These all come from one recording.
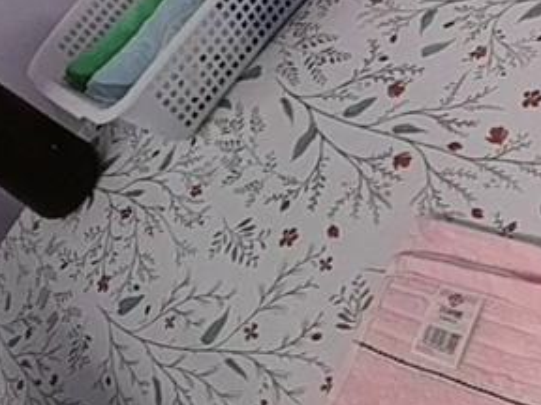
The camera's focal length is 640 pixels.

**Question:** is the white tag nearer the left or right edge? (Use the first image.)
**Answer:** right

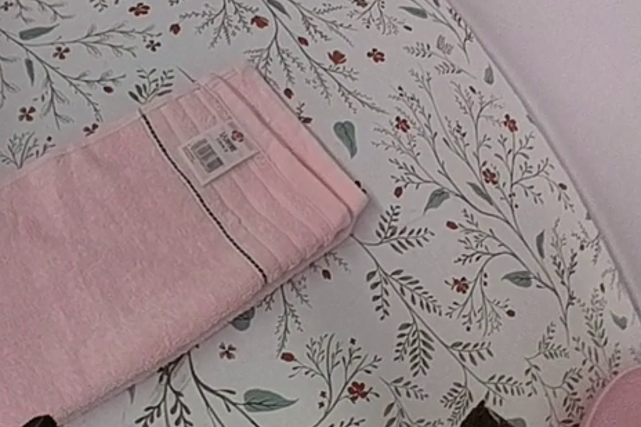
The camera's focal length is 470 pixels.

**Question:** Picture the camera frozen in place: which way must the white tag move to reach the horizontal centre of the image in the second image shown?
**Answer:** right

